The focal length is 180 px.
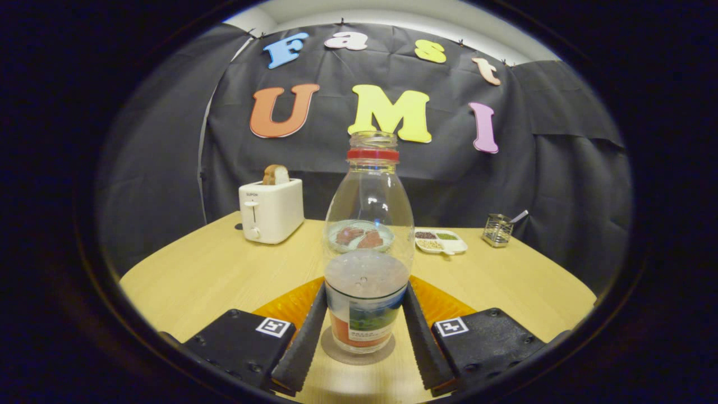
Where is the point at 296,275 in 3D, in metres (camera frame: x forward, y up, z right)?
(0.318, -0.164, -0.136)

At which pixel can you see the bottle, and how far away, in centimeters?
(368,247), 9.7 centimeters

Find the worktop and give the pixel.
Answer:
(213, 275)

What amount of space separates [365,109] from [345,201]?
2.267 feet

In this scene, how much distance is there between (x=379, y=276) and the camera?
0.097 m

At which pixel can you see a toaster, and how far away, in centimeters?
[271,210], 39.7 centimeters

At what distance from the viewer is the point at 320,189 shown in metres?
0.681

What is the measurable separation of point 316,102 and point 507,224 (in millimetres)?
914

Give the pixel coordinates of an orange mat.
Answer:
(291, 306)

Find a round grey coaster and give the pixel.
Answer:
[360,358]

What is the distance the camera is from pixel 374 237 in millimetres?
97

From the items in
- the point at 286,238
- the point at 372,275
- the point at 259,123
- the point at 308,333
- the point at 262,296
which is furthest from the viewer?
the point at 259,123

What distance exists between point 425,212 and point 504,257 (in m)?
0.396

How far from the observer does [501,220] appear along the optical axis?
20.45 inches

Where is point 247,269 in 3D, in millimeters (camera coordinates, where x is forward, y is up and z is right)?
(298, -156, -245)

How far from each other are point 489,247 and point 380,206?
594 mm

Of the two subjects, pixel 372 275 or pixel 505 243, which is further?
pixel 505 243

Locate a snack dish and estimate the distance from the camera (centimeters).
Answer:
(441, 241), 50.8 centimeters

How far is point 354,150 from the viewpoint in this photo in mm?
103

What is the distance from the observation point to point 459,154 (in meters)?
0.672

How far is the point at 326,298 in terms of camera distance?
11.5 centimetres

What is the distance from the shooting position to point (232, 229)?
1.493 feet

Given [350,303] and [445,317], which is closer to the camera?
[445,317]
